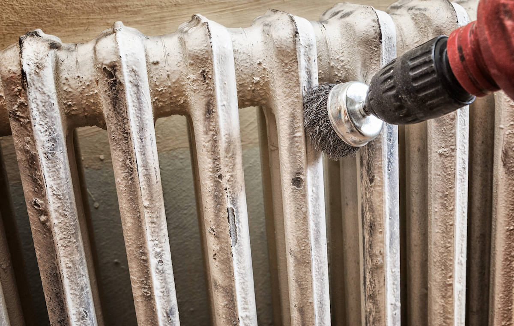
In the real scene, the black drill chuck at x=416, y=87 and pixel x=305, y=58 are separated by 10.0 cm, point to point.
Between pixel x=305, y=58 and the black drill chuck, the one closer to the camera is the black drill chuck.
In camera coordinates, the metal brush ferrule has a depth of 33.6 cm.
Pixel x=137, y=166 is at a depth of 34.7 cm.
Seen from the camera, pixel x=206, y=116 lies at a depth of 35.2 cm.
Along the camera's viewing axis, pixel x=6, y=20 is 45.4 cm out.
